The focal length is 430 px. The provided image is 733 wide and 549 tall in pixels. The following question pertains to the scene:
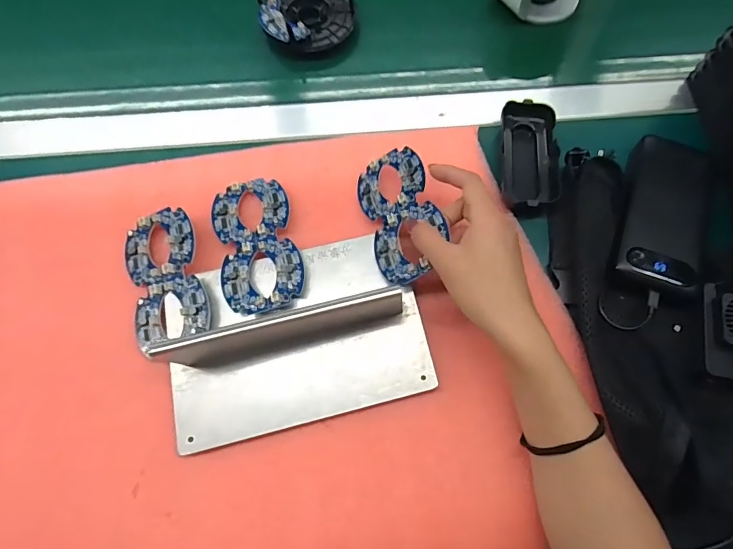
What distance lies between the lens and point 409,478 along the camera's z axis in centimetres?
32.4

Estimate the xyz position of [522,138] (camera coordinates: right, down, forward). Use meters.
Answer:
(0.156, -0.136, 0.410)

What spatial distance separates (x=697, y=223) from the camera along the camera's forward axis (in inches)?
14.15

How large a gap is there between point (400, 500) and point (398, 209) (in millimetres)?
229

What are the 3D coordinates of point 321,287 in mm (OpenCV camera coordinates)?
(-37, 10, 366)

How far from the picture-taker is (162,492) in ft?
1.091

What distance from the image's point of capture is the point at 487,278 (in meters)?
0.282

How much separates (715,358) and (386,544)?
286 mm

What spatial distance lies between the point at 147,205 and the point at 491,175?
321 millimetres

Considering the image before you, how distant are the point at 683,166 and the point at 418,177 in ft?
0.852

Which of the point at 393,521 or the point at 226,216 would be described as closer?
the point at 393,521

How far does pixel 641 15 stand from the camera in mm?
555

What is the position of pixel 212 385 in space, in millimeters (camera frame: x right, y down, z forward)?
(-118, 86, 346)

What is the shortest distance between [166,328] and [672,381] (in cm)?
39.8

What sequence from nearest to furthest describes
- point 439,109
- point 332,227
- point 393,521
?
1. point 393,521
2. point 332,227
3. point 439,109

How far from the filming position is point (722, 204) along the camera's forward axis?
1.191 ft

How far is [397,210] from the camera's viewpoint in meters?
0.362

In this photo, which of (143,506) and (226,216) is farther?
(226,216)

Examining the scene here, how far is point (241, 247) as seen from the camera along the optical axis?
375 millimetres

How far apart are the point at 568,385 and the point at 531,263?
126mm

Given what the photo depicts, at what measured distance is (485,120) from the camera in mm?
415

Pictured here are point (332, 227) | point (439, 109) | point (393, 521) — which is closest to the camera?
point (393, 521)

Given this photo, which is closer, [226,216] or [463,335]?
[463,335]
